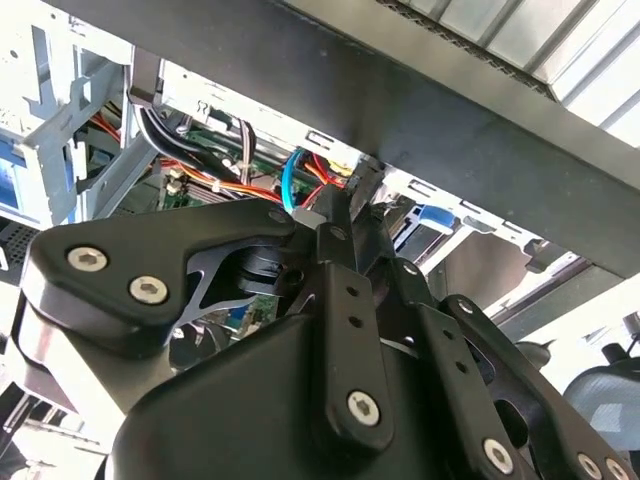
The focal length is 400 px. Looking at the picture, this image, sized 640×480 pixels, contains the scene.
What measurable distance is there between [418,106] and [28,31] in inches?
5.90

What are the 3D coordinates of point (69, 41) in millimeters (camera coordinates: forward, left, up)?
(143, 91, 72)

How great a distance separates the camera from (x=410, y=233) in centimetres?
20.5

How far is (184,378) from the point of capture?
6.2 centimetres

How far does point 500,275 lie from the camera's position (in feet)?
0.77

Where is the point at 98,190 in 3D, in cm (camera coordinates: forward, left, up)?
(23.4, 13.1, 2.8)

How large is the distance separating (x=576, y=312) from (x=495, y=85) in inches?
4.83

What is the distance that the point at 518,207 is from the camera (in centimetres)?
15.8

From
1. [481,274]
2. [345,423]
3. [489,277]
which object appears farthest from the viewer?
[481,274]

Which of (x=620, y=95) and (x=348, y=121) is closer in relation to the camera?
(x=348, y=121)

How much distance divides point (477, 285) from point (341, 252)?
19.2 cm

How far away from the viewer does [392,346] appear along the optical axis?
0.09 m

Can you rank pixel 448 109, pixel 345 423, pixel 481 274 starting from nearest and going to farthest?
pixel 345 423, pixel 448 109, pixel 481 274

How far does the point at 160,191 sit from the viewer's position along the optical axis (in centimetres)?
40.9

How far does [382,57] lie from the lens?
0.13 meters

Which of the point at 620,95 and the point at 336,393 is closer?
the point at 336,393

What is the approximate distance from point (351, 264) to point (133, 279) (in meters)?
0.06

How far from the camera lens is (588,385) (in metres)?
1.12

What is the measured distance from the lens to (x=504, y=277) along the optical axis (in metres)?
0.23

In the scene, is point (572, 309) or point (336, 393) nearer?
point (336, 393)

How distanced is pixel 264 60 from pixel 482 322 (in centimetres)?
10.8

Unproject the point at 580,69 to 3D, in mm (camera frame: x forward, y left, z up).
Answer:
(278, -186, 120)

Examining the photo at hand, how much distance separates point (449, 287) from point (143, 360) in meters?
0.28
